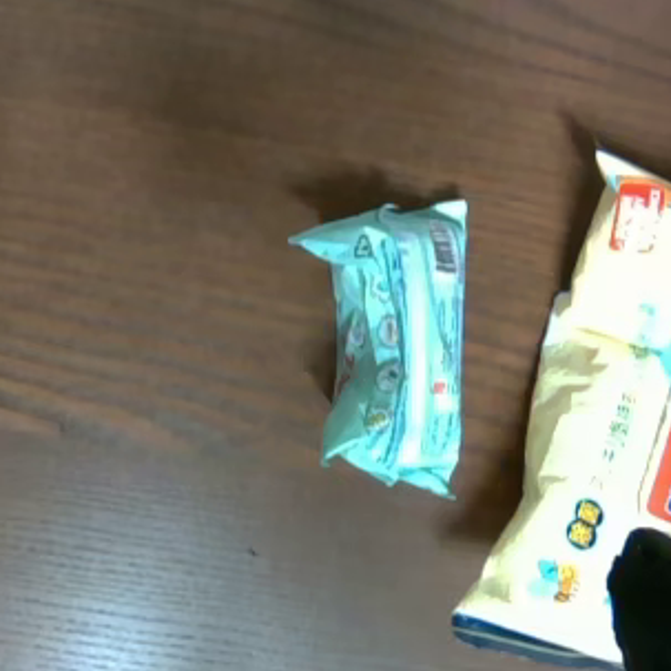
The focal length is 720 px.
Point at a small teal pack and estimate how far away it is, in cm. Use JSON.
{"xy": [393, 251], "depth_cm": 28.0}
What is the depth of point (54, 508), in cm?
30.9
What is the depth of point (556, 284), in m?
0.328
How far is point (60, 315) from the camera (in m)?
0.314
